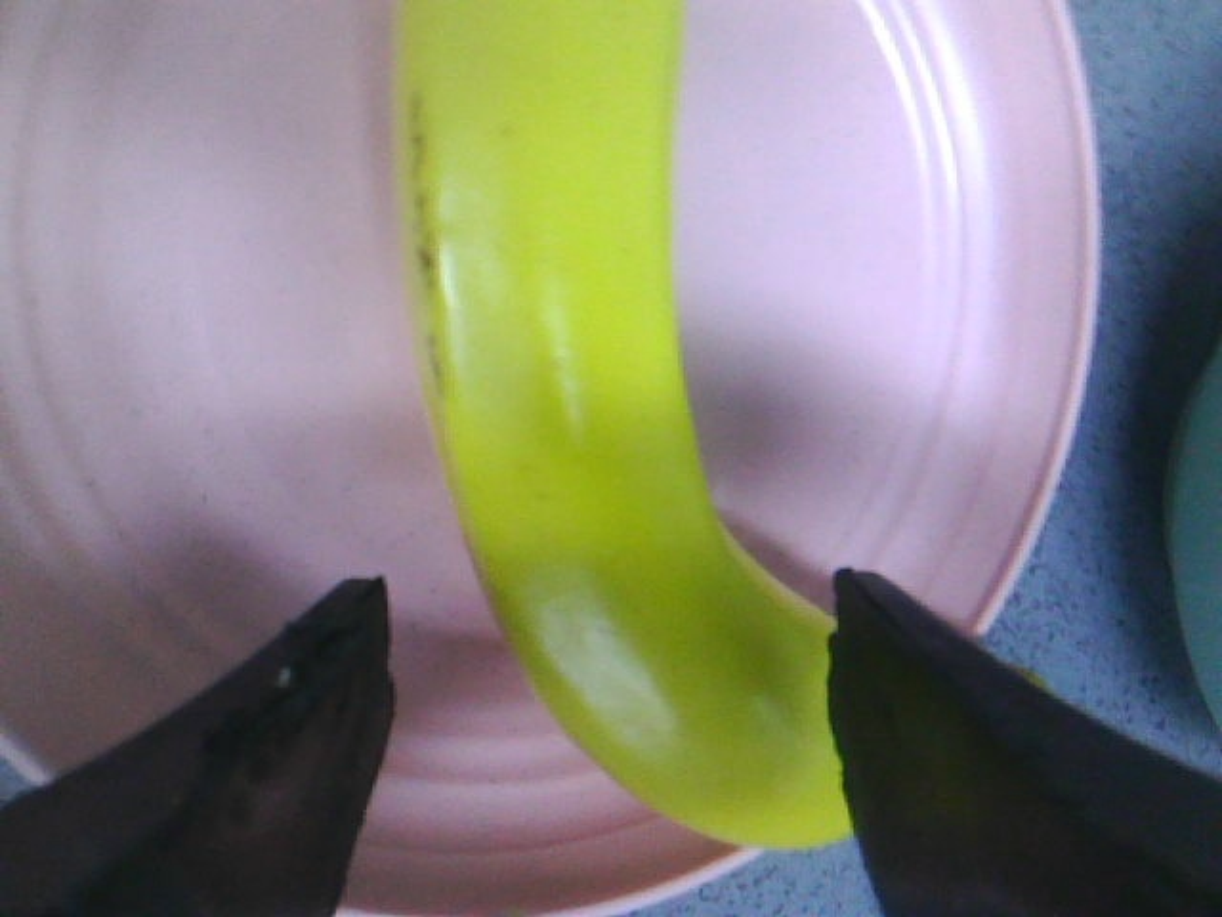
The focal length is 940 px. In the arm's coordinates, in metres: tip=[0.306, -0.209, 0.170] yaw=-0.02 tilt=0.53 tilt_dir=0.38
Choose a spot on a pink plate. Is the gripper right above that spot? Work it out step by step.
Pink plate: pixel (218, 453)
Spot straight below the gripper: (584, 667)
Gap right in the picture ≈ -0.038 m
Gap up in the picture ≈ 0.023 m
Picture right, in the arm's axes = (cos(yaw), sin(yaw)) = (cos(-0.02), sin(-0.02)) = (1.000, -0.020)
Picture up, in the arm's axes = (-sin(yaw), cos(yaw)) = (0.020, 1.000)
Move = gap right × picture right + gap up × picture up = -0.038 × (1.000, -0.020) + 0.023 × (0.020, 1.000) = (-0.038, 0.024) m
Goal = tip + move = (0.306, -0.209) + (-0.038, 0.024) = (0.268, -0.185) m
Distance to move = √((-0.038)² + 0.024²) = 0.045 m
Lined up (within 0.02 m)? 0.045 ≥ 0.02, so no
